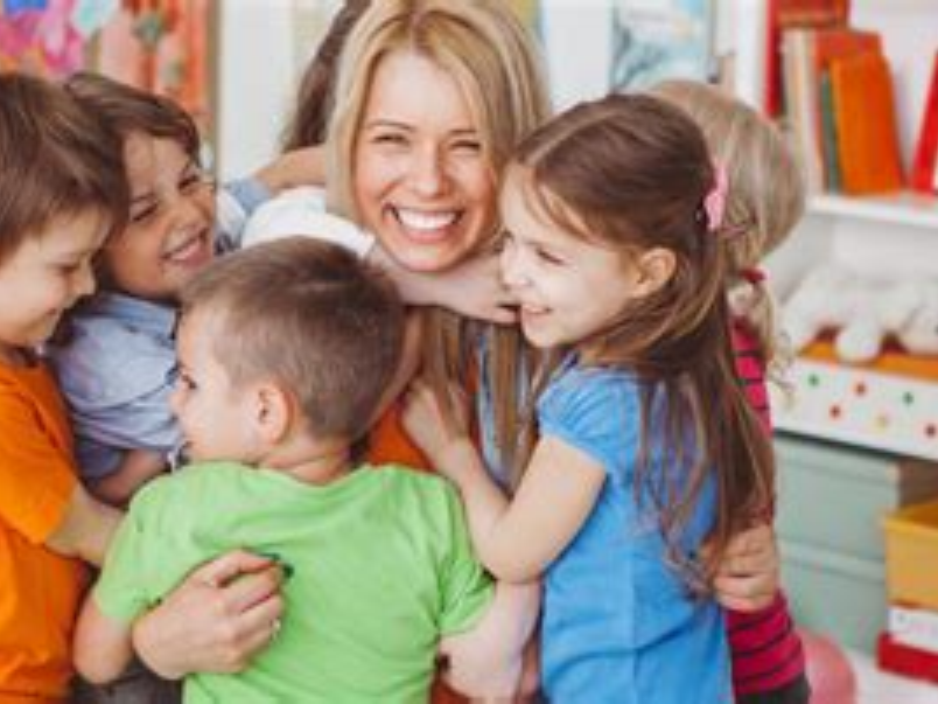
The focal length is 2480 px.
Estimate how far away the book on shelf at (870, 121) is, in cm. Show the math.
Endpoints: (858, 50), (871, 195)
True size ≈ 26.7 cm
Apparent size = √((871 − 858)² + (195 − 50)²) = 146 px
Depth = focal length × true size ÷ apparent size = 2480 × 26.7 ÷ 146 = 453.5 cm
